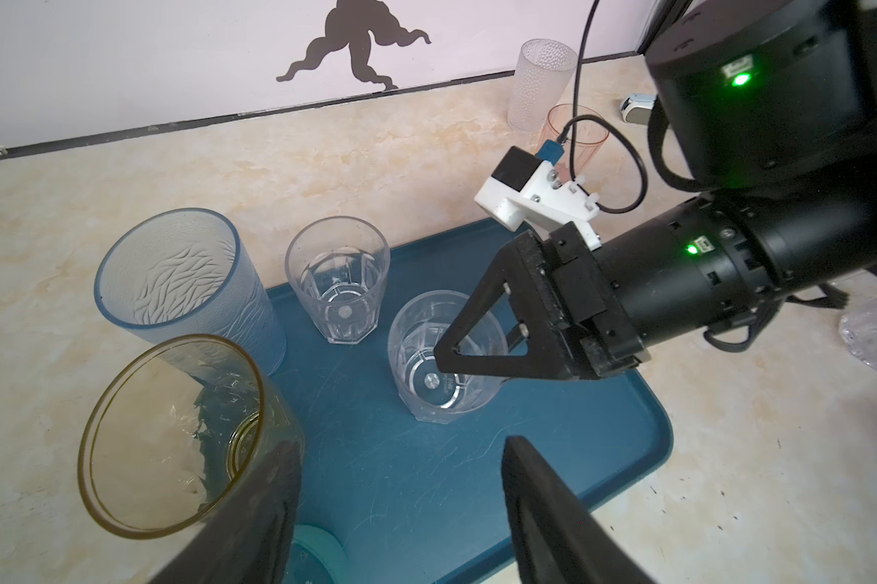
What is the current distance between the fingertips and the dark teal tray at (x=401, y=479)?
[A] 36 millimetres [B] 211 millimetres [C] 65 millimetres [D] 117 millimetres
[B]
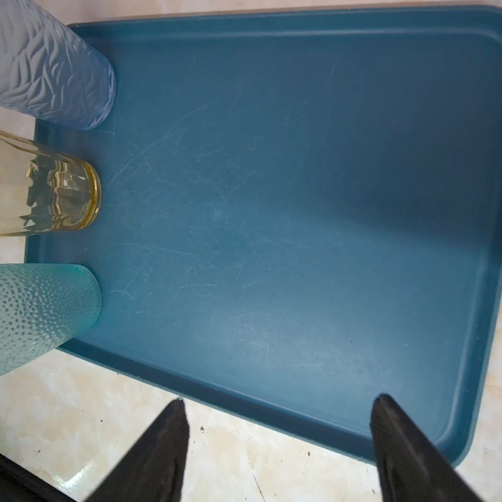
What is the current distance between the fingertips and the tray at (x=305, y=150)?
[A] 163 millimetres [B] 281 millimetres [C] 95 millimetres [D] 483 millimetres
[A]
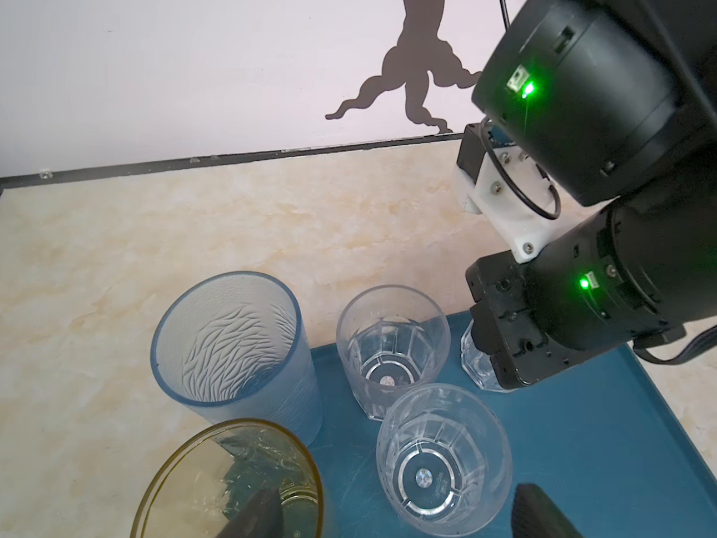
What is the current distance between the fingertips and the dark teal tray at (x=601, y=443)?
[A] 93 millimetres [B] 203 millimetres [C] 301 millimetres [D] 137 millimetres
[C]
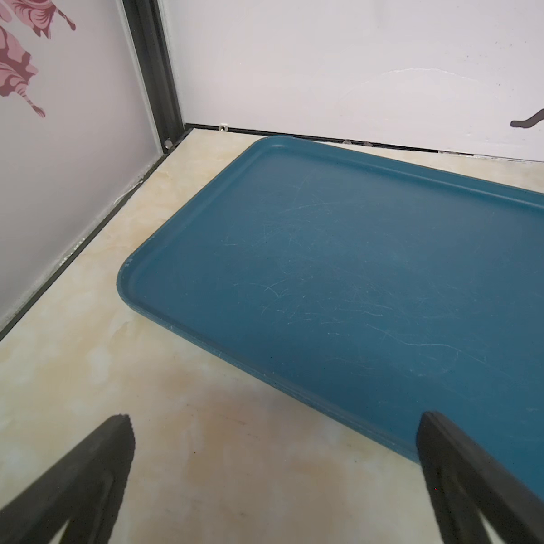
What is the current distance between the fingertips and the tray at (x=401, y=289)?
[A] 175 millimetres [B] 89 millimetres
[A]
